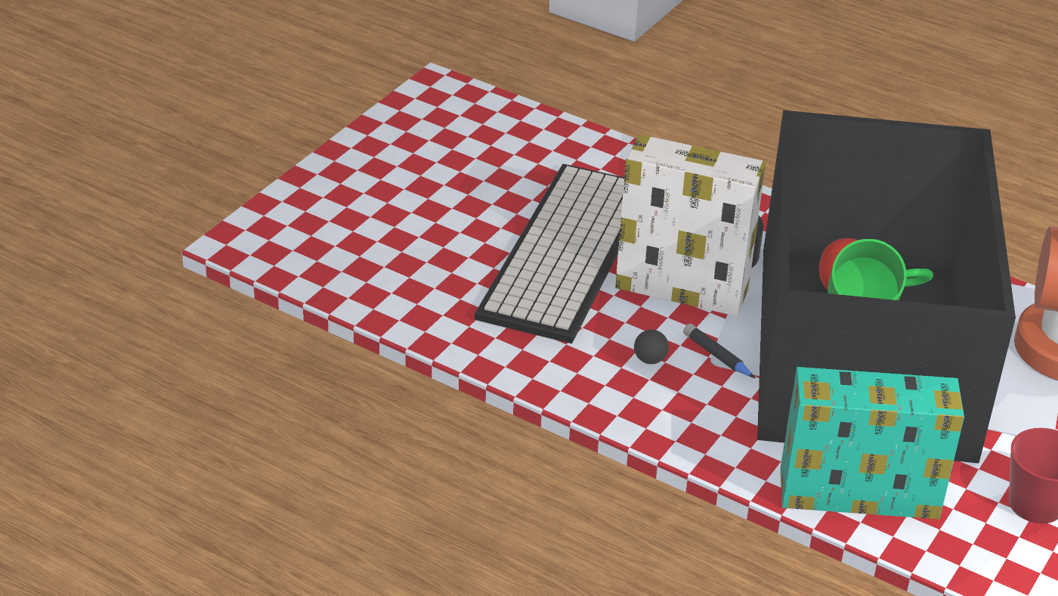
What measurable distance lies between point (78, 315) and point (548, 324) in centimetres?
129.9

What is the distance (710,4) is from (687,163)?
2.074 m

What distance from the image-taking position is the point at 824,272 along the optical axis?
2.432 meters

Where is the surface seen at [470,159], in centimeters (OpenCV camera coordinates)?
(-8.3, -19.6, 268.6)

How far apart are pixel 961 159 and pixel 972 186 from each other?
3.8cm

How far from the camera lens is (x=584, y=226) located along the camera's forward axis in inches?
100.04

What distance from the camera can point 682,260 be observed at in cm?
240.2

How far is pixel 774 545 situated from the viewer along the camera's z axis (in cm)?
299.8

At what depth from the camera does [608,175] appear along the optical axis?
264.3 centimetres

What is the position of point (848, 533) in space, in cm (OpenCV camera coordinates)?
(35.8, 26.4, 213.2)

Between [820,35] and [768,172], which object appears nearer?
[768,172]

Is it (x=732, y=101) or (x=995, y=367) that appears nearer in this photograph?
(x=995, y=367)

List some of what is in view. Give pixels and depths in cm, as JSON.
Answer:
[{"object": "mug", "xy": [873, 271], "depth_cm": 240.2}, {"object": "ball", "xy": [651, 346], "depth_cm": 232.1}]

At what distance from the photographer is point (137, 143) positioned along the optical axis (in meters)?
3.810

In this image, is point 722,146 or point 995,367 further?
point 722,146

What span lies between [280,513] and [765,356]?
105.9cm

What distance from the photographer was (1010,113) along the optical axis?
158.21 inches

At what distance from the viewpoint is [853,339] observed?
213.7cm
